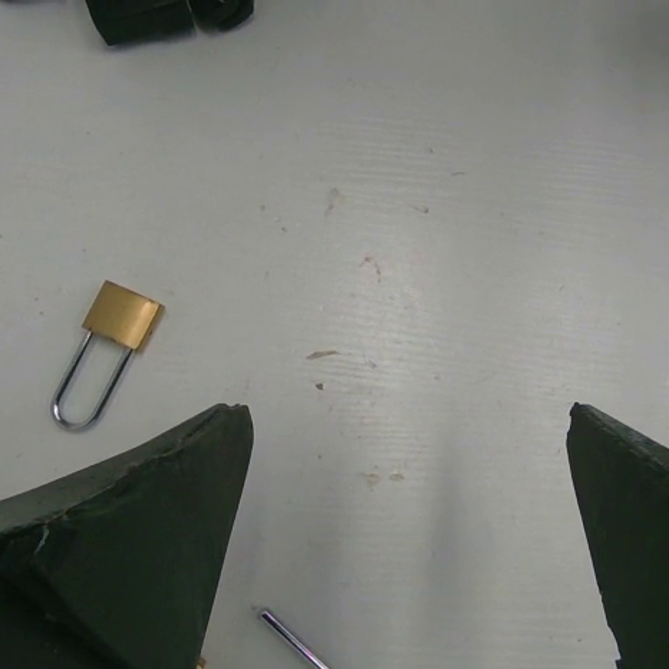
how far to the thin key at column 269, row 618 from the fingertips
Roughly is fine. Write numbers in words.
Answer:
seventeen centimetres
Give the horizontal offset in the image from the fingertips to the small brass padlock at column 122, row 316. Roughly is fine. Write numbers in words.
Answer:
fourteen centimetres to the left
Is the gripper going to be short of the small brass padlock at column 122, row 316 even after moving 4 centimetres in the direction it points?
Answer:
yes
